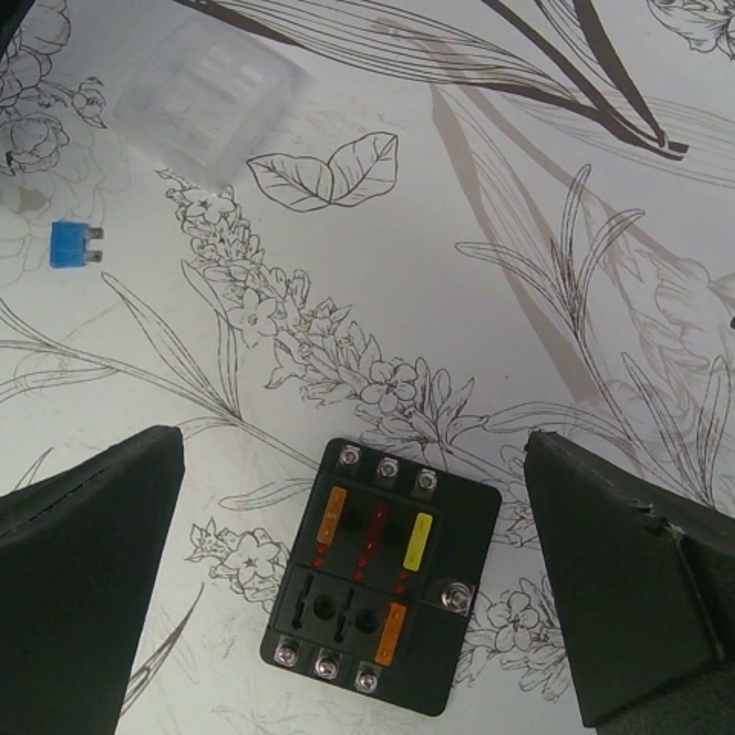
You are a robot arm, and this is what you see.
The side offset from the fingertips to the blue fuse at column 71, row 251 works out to 0.11 m to the left.
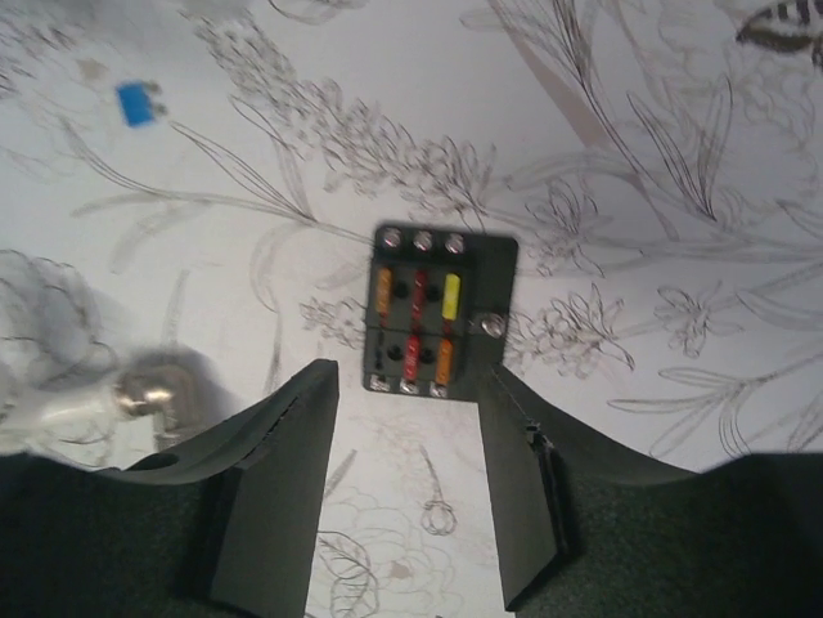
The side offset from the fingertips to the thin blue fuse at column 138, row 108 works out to 0.13 m to the left.
